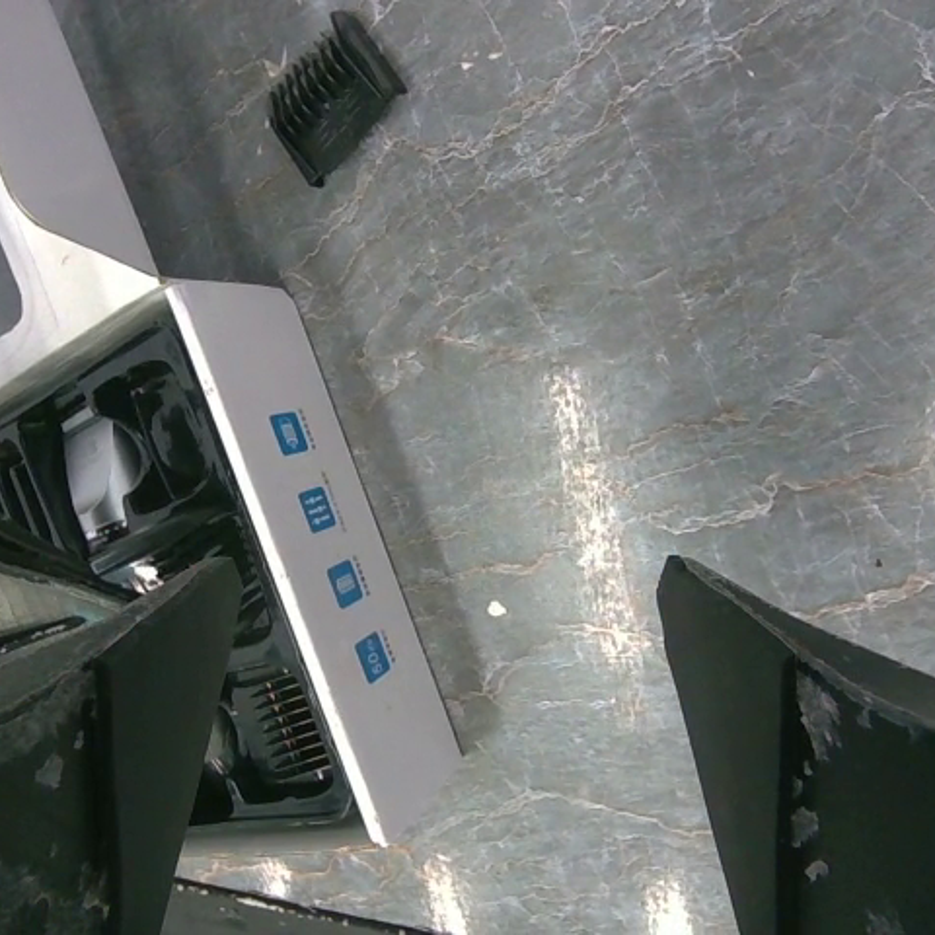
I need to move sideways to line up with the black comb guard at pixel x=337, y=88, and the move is 3.9cm left.
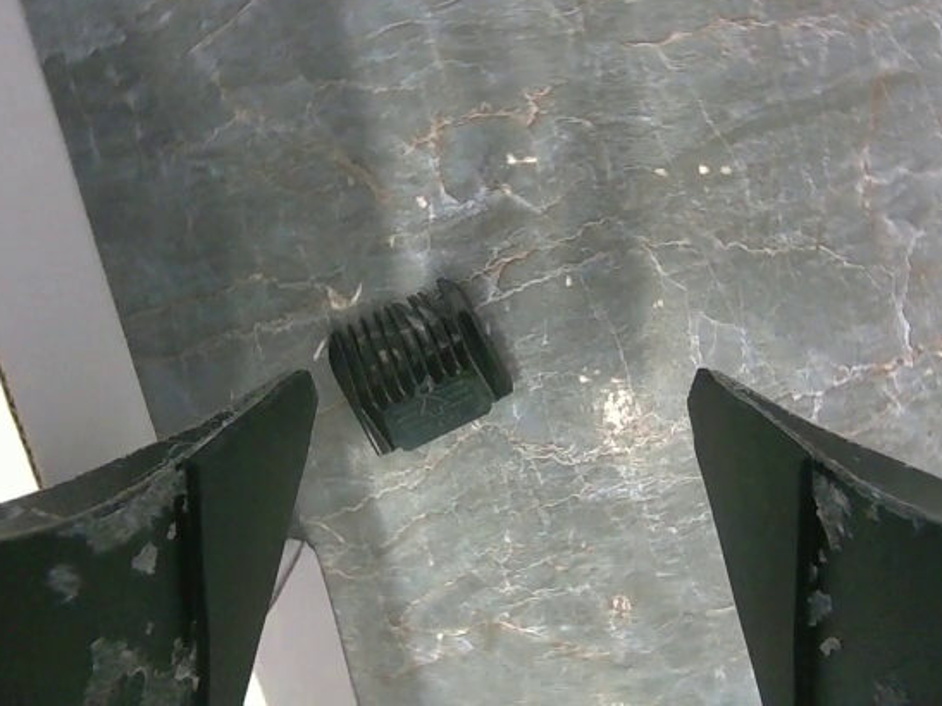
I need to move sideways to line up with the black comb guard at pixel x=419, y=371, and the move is 2.6cm left.
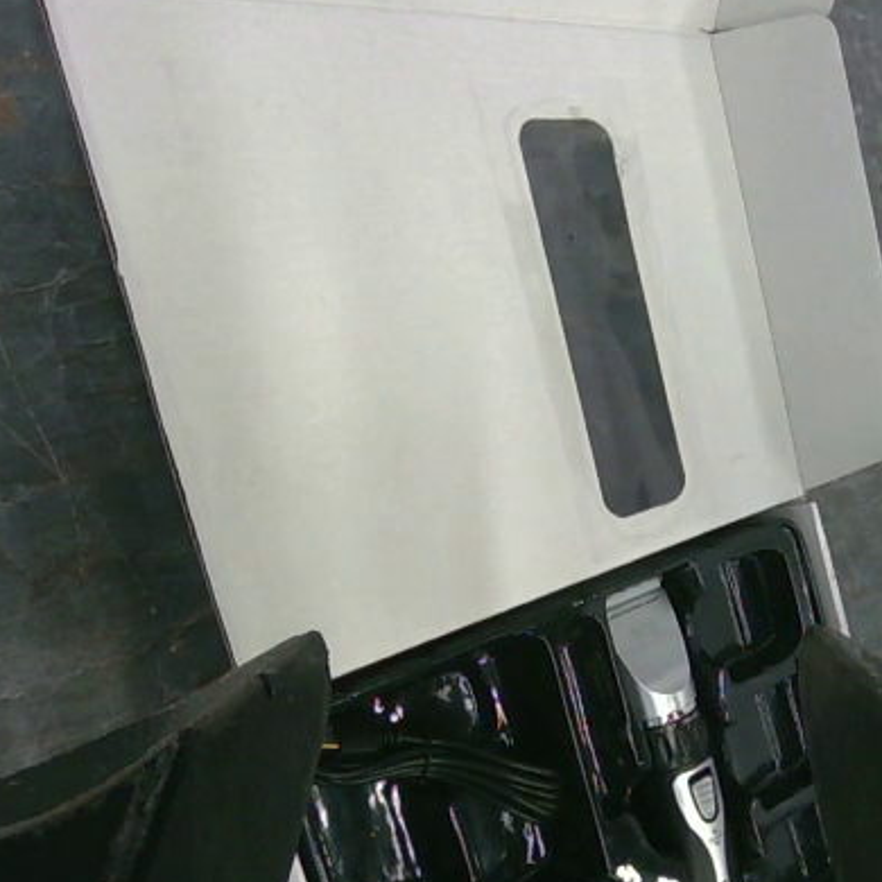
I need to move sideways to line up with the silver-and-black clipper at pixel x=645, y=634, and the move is 3.3cm right.
